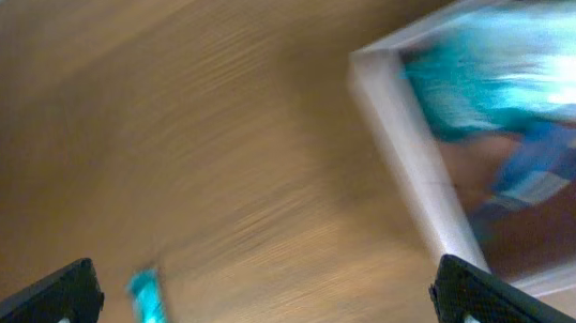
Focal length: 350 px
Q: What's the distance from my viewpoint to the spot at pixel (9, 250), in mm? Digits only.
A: 398
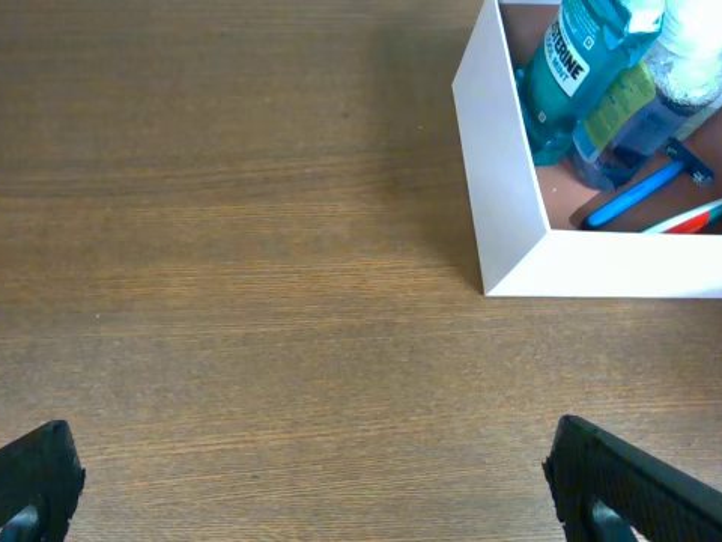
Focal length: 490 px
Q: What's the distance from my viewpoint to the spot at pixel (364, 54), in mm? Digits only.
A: 422
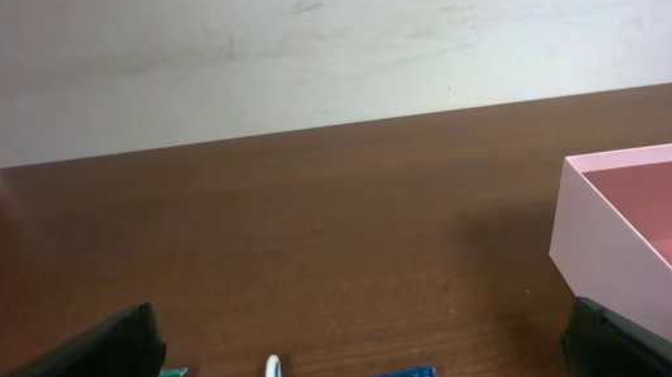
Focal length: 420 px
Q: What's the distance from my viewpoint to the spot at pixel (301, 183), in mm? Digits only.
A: 497
